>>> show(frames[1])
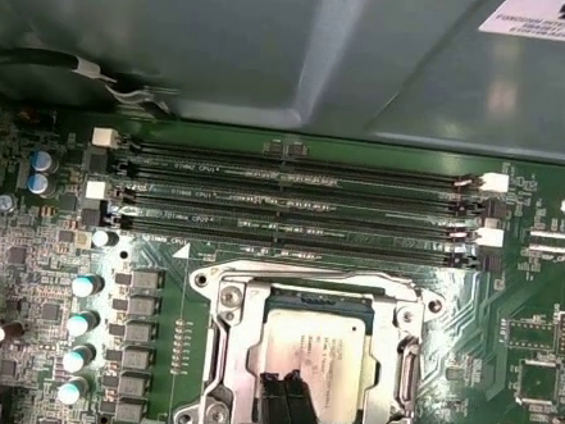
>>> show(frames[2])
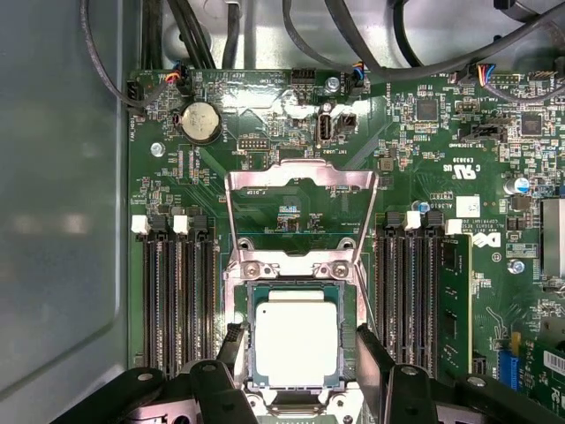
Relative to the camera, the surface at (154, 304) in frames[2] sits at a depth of 186 mm.
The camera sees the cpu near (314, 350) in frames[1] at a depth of 197 mm.
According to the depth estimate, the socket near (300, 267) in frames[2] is 184 mm from the camera.
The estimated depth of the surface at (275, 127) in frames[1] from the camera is 209 mm.
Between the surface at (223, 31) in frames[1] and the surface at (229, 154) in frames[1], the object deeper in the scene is the surface at (229, 154) in frames[1].
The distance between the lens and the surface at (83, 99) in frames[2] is 150 mm.
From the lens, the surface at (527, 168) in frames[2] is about 192 mm away.
